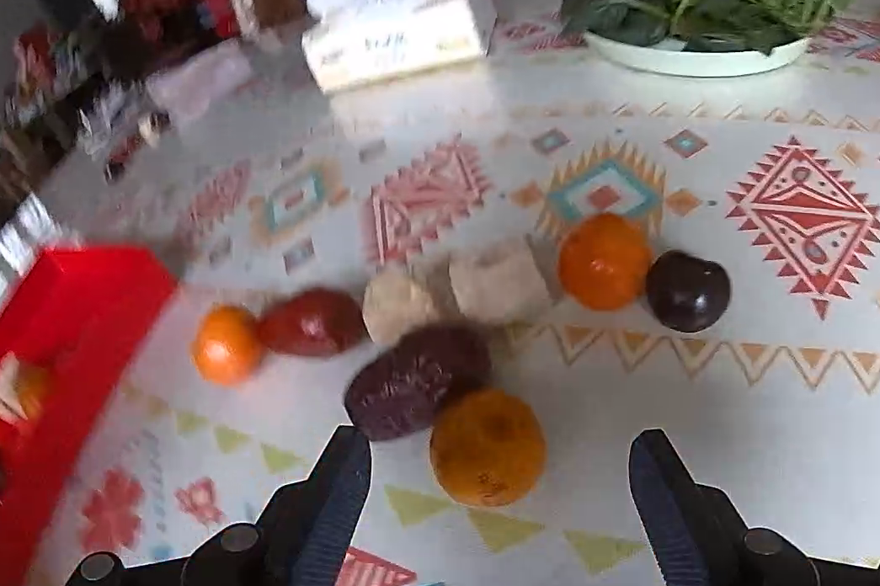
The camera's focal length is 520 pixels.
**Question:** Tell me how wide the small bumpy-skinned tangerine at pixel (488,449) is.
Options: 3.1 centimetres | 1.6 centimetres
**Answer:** 3.1 centimetres

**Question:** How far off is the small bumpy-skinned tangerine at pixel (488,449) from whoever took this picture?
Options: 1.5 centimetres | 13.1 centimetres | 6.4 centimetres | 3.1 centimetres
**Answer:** 13.1 centimetres

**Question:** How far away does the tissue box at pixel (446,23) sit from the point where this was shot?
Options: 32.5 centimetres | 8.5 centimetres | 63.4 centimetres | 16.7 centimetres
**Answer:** 32.5 centimetres

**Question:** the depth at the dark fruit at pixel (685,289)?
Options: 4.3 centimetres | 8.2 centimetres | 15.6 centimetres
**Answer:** 15.6 centimetres

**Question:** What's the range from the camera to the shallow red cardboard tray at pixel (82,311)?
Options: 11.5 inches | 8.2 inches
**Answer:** 11.5 inches

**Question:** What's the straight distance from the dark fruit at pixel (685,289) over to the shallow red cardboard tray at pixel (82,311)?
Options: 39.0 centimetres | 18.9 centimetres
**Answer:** 39.0 centimetres

